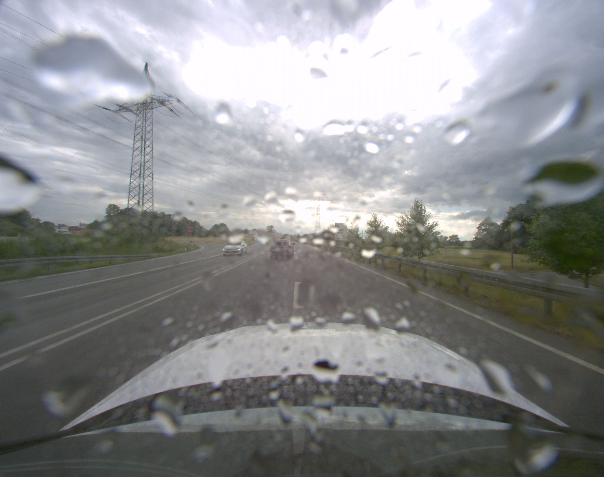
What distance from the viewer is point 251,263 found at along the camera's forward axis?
15061mm

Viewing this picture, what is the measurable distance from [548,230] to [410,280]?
232 inches

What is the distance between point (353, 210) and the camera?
29008mm

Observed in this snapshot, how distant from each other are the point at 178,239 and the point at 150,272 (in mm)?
30131

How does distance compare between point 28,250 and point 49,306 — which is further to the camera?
point 28,250

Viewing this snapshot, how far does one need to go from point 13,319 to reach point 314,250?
25.7m

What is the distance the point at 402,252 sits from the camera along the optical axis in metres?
18.2

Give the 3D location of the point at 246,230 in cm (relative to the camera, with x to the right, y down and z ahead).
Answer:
(-1121, -127, 4262)

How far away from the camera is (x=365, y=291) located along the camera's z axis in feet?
21.1

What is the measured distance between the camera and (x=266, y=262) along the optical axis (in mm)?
16069

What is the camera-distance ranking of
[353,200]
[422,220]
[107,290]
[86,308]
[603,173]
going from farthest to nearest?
[353,200], [422,220], [603,173], [107,290], [86,308]

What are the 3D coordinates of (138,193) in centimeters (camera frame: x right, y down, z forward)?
(-2825, -722, 3811)

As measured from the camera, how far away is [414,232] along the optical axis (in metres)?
17.8

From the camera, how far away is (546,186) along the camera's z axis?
73.5 m

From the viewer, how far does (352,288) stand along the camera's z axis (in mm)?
6897

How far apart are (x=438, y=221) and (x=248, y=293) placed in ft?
53.8

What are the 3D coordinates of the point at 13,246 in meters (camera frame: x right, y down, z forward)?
(-22.70, 0.71, 17.53)

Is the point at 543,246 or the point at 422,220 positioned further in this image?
the point at 422,220

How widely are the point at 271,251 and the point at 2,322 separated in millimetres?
12356

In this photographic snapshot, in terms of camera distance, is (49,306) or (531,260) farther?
(531,260)

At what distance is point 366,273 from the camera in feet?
31.8

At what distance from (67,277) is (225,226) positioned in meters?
31.7

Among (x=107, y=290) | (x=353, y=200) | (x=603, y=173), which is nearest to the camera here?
(x=107, y=290)
